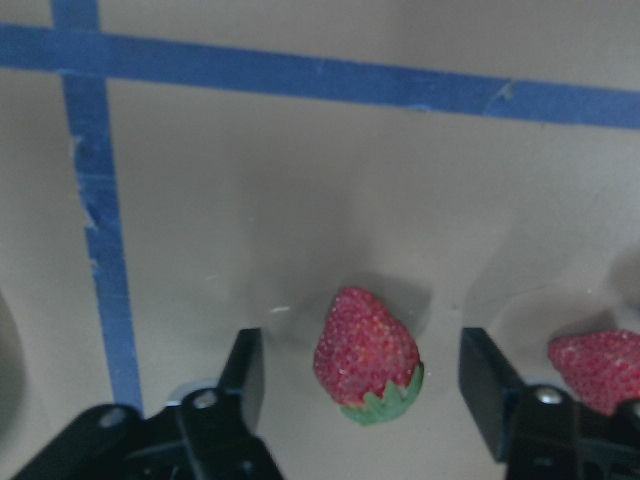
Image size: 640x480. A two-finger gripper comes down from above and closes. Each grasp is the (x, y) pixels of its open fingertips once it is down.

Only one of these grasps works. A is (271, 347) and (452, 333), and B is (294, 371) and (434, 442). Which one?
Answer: A

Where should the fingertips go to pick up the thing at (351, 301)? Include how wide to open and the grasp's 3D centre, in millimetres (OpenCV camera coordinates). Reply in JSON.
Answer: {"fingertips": [[278, 355], [446, 322]], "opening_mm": 53, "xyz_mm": [11, 32, 146]}

